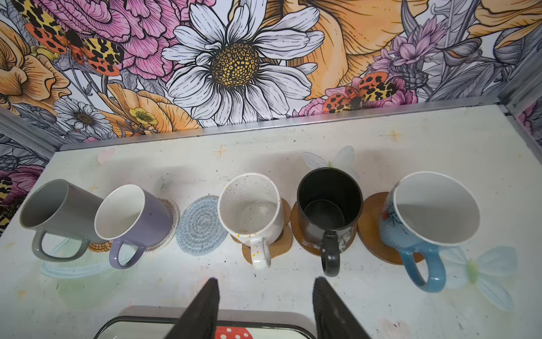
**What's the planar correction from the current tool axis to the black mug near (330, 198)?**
right 0.112m, then down 0.084m

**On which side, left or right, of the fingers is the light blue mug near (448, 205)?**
right

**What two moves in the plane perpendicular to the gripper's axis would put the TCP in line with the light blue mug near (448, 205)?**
right 0.222m, then down 0.041m

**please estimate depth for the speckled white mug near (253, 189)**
0.320m

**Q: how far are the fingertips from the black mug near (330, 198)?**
0.252m

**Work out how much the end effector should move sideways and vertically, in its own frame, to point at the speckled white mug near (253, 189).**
left 0.018m, then down 0.072m

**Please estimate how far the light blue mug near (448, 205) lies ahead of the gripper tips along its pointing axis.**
0.126m

